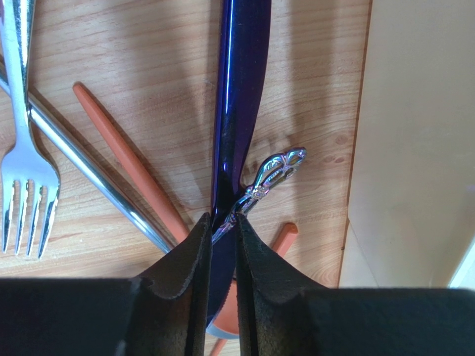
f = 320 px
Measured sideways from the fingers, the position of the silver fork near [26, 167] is 8 cm left.
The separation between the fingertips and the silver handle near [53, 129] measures 8 cm.
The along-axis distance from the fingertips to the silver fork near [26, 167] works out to 1 cm.
